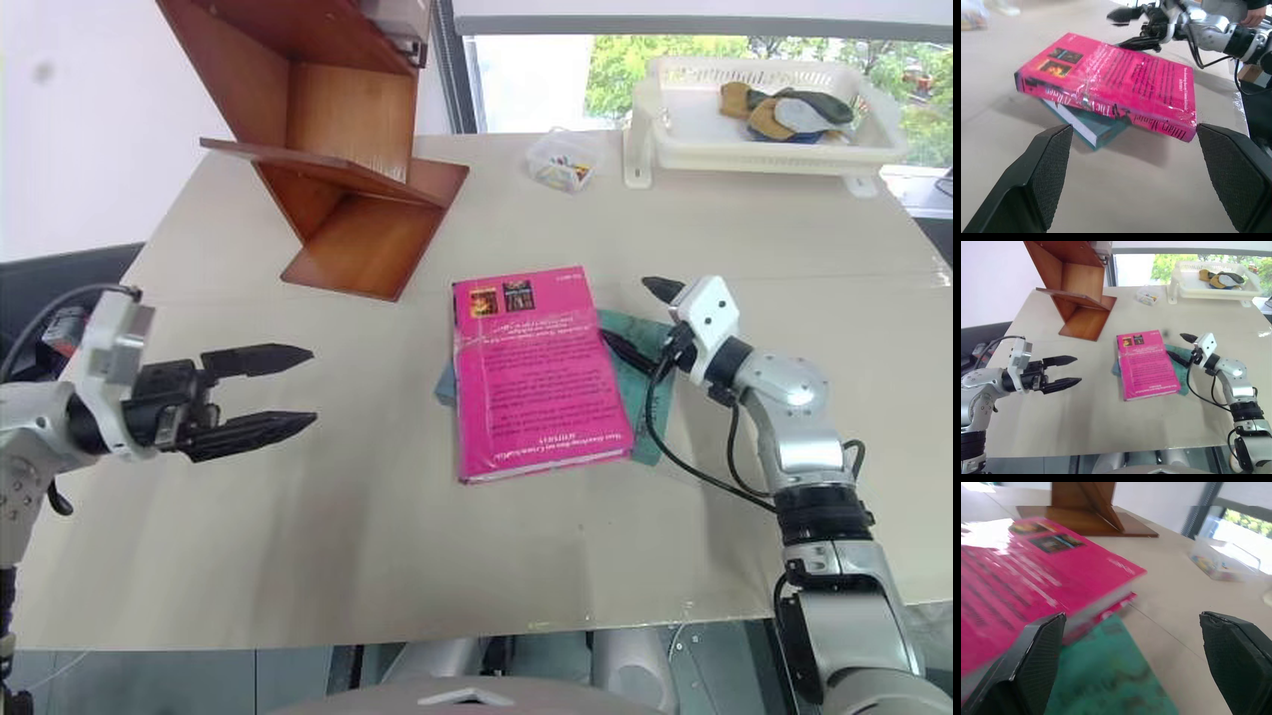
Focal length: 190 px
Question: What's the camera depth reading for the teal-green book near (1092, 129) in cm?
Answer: Roughly 23.7 cm

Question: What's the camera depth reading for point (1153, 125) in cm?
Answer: Roughly 23.1 cm

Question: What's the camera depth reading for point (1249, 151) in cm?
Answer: Roughly 6.7 cm

